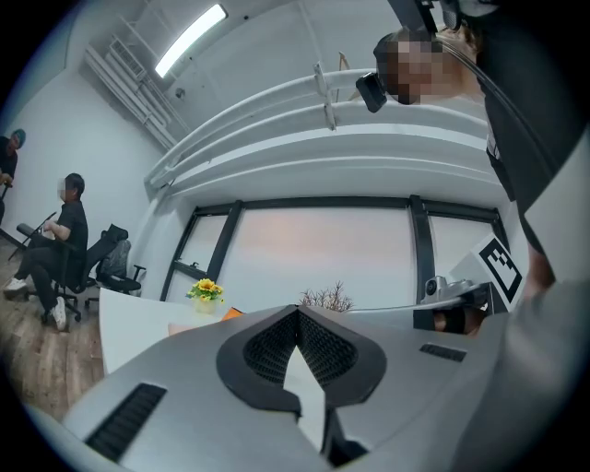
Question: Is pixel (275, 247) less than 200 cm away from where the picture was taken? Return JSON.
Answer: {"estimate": true}

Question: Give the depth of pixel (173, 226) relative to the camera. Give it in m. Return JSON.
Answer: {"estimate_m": 1.553}

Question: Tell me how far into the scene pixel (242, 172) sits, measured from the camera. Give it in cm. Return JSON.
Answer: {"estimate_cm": 125.8}

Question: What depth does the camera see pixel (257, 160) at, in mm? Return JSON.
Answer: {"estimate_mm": 1198}

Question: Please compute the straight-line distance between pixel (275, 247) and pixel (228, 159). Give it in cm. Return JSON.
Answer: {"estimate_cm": 102.2}

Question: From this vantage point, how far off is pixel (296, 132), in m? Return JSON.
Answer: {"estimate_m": 0.854}

